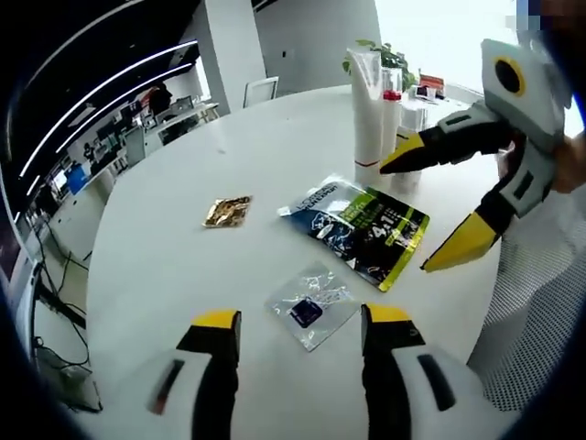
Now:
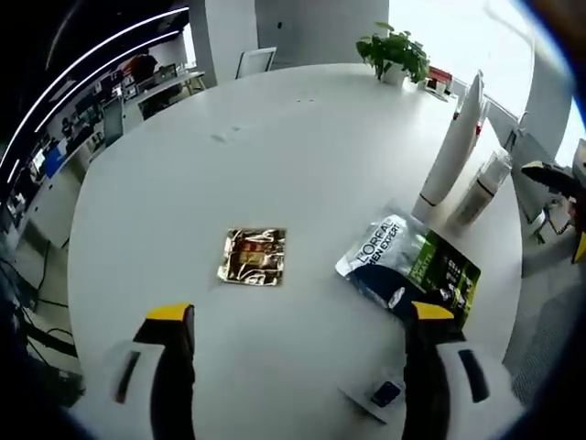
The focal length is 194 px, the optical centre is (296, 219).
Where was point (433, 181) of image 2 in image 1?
[357, 144]
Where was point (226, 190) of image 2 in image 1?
[219, 180]
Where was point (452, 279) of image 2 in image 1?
[389, 221]
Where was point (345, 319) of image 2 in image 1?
[279, 245]
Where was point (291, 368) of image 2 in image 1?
[233, 278]
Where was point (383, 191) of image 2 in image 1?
[332, 168]
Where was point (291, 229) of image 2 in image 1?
[255, 195]
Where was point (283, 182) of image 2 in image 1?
[257, 171]
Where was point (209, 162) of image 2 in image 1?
[211, 166]
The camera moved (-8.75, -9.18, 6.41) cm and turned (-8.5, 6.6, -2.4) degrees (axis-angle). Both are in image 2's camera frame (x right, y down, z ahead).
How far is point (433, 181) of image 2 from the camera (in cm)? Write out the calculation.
In image 1: (357, 144)
Lens distortion: too large to triangulate
Depth ≈ 16.5 cm
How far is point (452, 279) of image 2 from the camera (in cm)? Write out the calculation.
In image 1: (389, 221)
Lens distortion: too large to triangulate
Depth ≈ 15.4 cm
